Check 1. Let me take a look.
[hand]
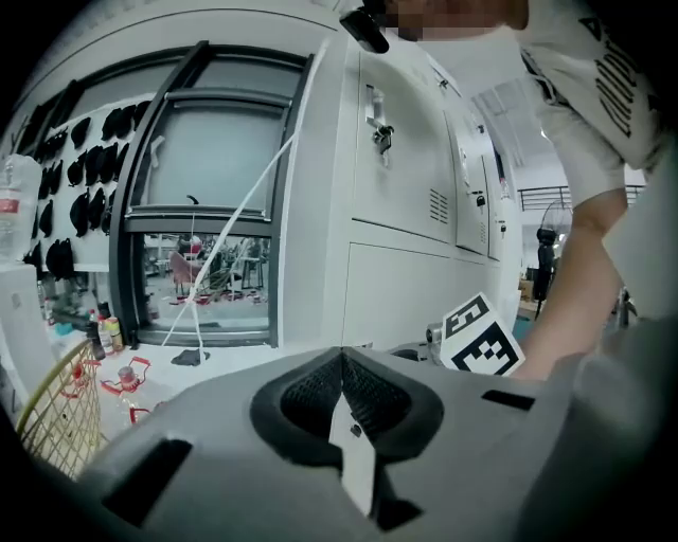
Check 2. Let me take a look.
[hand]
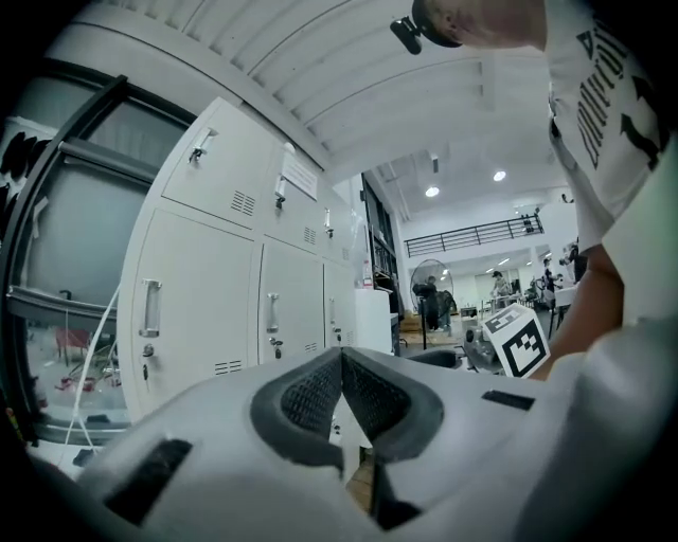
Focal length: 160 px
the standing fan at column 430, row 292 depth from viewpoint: 1837 millimeters
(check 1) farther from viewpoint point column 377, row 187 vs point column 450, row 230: point column 450, row 230
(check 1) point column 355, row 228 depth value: 206 millimeters
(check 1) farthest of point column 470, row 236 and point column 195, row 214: point column 195, row 214
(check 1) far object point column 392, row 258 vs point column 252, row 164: point column 252, row 164
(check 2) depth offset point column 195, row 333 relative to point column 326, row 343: -362 millimeters
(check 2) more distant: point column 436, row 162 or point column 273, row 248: point column 436, row 162
